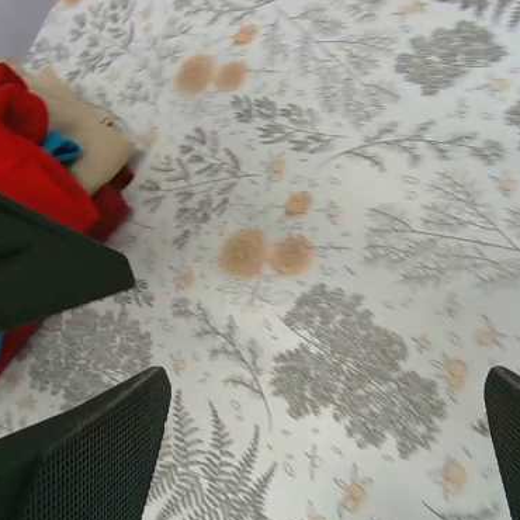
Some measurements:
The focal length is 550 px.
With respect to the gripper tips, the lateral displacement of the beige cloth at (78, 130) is 21.2 centimetres left.
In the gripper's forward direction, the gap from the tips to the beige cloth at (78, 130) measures 32.9 centimetres.
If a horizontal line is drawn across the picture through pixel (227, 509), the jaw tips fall above it.
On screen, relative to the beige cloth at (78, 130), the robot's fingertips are lower.
